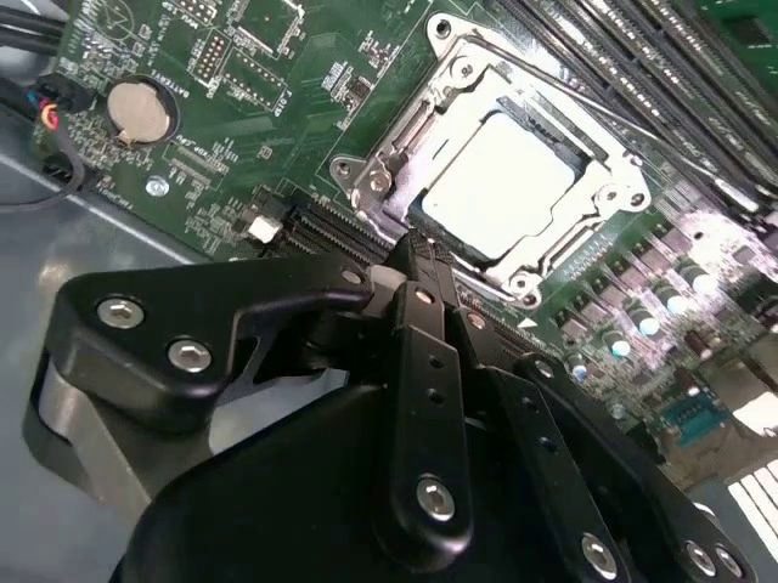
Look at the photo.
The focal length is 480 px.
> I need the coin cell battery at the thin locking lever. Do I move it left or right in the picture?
right
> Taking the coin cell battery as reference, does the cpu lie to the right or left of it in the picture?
right
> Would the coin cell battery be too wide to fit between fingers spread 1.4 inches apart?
no
